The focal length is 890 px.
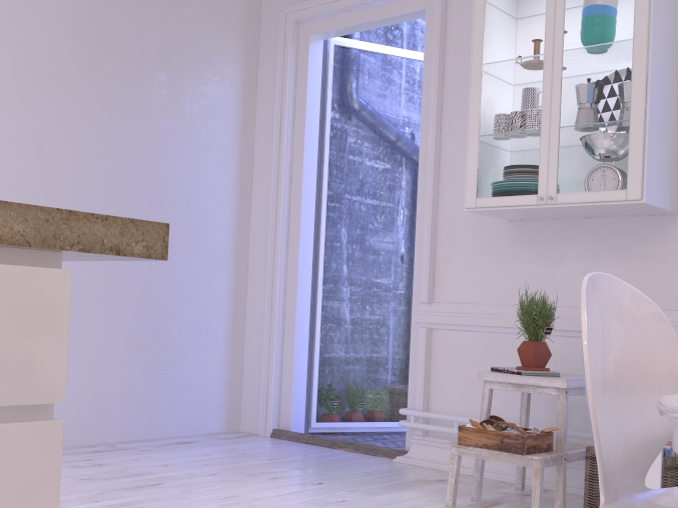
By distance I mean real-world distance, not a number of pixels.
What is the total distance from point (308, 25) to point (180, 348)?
2.05 metres

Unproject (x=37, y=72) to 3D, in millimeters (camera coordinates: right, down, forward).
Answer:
(-1473, -887, 4369)

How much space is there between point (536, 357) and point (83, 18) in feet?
9.29

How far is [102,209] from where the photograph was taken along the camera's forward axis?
15.2 ft

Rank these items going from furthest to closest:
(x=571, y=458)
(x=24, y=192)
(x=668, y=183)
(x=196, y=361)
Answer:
(x=196, y=361), (x=24, y=192), (x=668, y=183), (x=571, y=458)

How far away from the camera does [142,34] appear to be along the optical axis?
15.9 ft

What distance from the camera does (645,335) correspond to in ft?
5.59

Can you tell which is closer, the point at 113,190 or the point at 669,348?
the point at 669,348

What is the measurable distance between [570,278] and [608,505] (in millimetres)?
2663

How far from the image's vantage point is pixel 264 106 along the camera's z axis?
546cm

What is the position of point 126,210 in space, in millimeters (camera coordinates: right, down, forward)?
(-1137, -232, 4758)

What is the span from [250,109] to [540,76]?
7.12 ft

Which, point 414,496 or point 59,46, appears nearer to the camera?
point 414,496

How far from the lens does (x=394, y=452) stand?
15.1 ft

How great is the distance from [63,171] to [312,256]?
1.60m

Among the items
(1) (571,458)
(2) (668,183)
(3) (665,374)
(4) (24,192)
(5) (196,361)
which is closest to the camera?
(3) (665,374)

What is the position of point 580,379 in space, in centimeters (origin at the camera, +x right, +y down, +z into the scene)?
(95, 50, 350)

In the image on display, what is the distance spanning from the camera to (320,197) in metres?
5.42

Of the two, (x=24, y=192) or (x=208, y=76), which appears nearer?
(x=24, y=192)

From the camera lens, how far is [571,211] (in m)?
3.85

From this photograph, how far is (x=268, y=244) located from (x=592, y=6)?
2.35 m

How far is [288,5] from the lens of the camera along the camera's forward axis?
539 cm

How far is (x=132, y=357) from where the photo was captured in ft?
15.7
